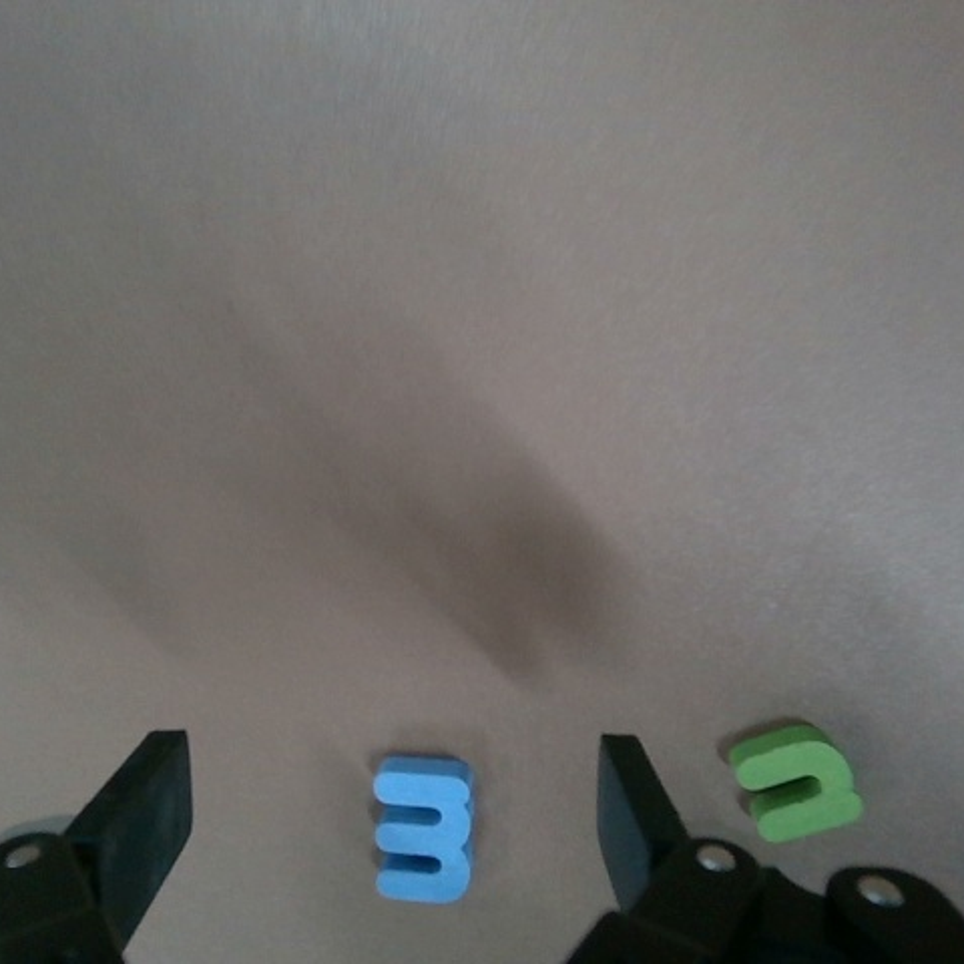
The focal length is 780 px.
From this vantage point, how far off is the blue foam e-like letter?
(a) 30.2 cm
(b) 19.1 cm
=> (b)
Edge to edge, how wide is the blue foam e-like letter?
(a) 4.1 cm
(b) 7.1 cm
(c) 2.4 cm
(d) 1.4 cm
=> (c)
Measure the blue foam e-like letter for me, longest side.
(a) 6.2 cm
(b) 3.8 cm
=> (b)
